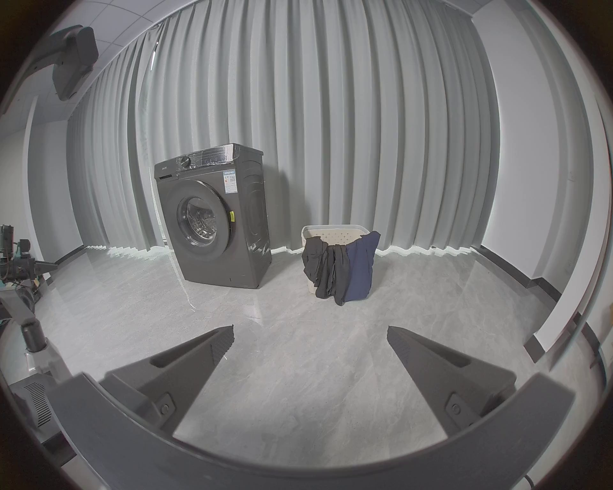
Between the spot at pixel (321, 298) and the spot at pixel (397, 152), the one lying at greater depth is the spot at pixel (397, 152).
Of the spot at pixel (425, 213) and the spot at pixel (158, 304), the more distant from the viewpoint is the spot at pixel (425, 213).
The estimated distance from the spot at pixel (293, 271) to the spot at pixel (286, 147) is 36 inches.
Relative to the camera, the spot at pixel (431, 175) sits at a depth of 45 inches.
In camera coordinates, the spot at pixel (293, 271) has a depth of 47 inches.
In this image, the depth of the spot at pixel (286, 147) is roughly 44 inches.
Measured point to point, the spot at pixel (425, 213) and the spot at pixel (431, 175) are 13 inches apart.
